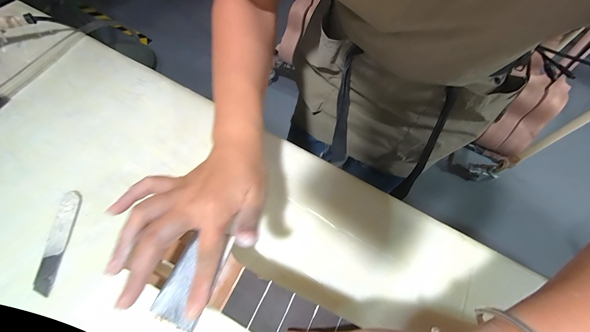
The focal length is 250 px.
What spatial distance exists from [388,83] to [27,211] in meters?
0.468

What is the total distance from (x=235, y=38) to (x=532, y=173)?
2.248 meters

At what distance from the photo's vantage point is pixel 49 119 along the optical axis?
1.079 feet

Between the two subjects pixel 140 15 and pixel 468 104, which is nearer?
pixel 468 104

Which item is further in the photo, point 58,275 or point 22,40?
point 22,40

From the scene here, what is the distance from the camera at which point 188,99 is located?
0.356m

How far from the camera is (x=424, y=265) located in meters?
0.260

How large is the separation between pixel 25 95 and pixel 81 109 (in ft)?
0.305

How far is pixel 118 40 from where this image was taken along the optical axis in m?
1.387

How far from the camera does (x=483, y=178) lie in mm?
1130

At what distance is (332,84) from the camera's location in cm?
46.4

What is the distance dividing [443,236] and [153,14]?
193.8 cm

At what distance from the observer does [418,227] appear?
0.279 metres

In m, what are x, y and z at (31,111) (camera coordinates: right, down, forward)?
(-0.356, -0.074, 0.338)

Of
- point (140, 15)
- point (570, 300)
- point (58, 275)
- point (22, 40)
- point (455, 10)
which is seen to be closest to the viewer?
point (570, 300)

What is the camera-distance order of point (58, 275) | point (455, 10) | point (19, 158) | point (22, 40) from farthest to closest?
point (22, 40)
point (19, 158)
point (58, 275)
point (455, 10)

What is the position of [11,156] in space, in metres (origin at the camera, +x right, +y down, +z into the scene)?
(-0.342, -0.011, 0.302)

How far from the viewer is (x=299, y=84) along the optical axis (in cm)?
49.3

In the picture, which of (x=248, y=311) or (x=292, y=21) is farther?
(x=292, y=21)

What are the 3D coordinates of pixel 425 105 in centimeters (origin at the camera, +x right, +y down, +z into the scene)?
(20.0, -9.3, 38.3)

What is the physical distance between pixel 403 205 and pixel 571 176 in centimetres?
206.0

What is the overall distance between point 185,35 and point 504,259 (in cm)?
186.7

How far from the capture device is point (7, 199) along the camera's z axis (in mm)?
279
